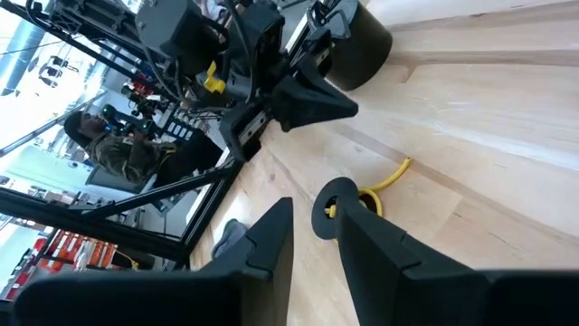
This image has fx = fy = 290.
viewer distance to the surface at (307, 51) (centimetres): 33.5
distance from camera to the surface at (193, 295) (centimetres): 3.4
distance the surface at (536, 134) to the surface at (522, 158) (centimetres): 2.0
